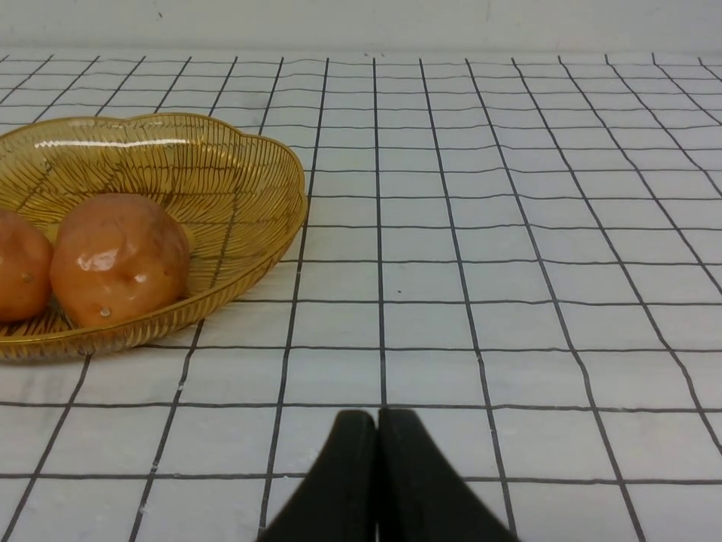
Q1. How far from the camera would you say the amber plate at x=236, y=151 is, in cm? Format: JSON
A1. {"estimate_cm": 47.9}

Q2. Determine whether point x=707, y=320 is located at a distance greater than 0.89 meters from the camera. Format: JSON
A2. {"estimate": false}

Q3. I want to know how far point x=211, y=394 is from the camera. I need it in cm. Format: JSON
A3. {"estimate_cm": 31.9}

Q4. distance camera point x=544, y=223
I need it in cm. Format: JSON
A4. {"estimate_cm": 45.3}

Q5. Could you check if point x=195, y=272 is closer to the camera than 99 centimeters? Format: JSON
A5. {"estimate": true}

